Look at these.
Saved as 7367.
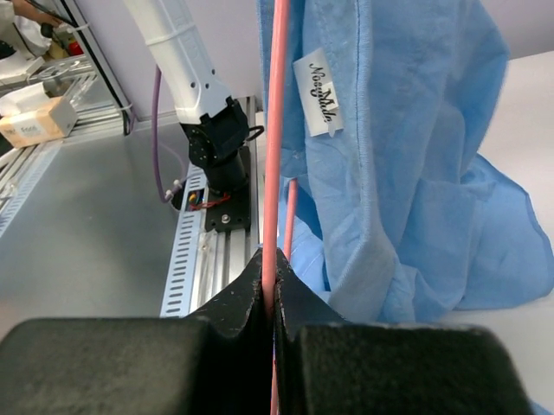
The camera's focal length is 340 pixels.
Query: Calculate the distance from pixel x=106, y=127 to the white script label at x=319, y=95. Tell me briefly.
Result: They're about 81.3 centimeters apart.
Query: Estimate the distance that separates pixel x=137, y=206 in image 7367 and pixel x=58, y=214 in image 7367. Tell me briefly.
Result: It's about 15.8 centimeters.
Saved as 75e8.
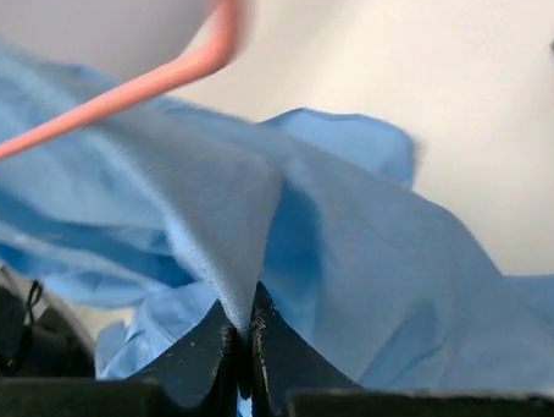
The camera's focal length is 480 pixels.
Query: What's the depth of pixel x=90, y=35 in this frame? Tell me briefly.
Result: 75.0 centimeters from the camera.
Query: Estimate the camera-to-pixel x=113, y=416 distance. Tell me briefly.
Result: Approximately 3.1 centimeters.
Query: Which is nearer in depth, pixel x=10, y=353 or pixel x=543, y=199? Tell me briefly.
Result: Pixel x=543, y=199 is nearer.
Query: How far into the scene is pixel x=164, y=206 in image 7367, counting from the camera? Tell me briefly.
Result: That's 57.3 centimeters.
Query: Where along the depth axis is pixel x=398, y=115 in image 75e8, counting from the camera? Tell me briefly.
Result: 47.2 centimeters from the camera.
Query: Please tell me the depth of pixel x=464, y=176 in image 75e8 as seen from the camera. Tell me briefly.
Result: Approximately 40.0 centimeters.
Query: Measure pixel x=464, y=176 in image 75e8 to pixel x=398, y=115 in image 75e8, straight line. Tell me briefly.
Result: That's roughly 10.3 centimeters.
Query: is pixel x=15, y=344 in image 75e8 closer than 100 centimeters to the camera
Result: Yes.
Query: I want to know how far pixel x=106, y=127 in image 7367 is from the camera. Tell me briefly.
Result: Pixel x=106, y=127 in image 7367 sits about 81.5 centimeters away.
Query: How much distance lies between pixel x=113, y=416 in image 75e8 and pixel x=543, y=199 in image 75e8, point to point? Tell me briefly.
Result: roughly 38.6 centimeters
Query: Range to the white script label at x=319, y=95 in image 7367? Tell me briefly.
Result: The camera is 14.3 centimeters from the white script label at x=319, y=95 in image 7367.
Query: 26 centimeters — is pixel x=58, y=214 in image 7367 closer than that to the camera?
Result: No.
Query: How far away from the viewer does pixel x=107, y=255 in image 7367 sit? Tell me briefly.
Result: Maybe 51.7 centimeters.
